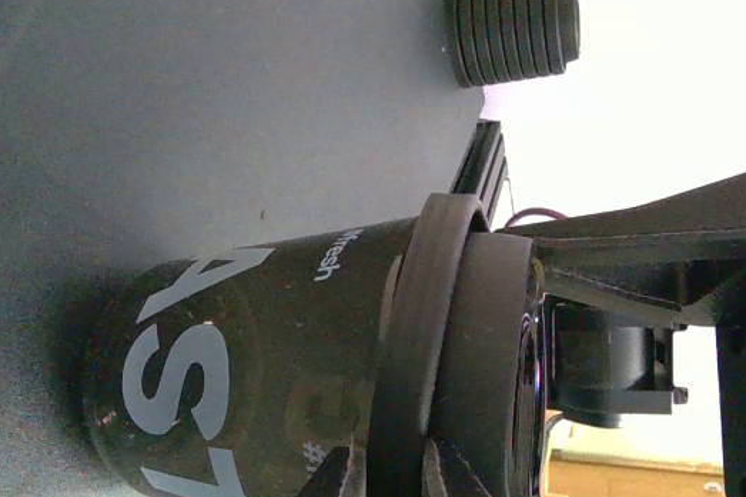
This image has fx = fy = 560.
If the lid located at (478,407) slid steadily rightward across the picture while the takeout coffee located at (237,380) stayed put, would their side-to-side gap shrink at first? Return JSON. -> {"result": "no"}
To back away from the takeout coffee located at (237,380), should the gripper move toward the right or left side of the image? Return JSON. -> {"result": "right"}
